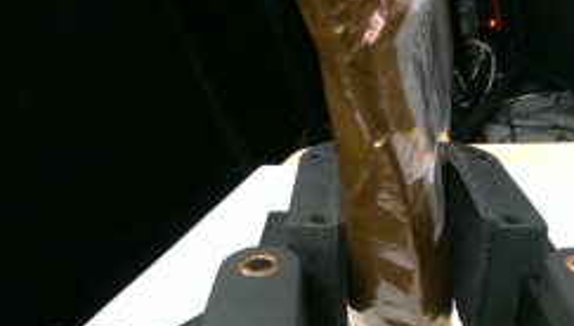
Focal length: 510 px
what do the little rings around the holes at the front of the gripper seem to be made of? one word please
metal

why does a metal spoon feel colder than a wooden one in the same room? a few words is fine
metal conducts heat away faster

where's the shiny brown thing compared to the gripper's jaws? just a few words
between the two jaws

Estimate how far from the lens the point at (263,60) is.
About 1.62 m.

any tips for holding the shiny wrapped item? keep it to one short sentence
grip it gently so the thin wrapper doesn't tear or get crushed.

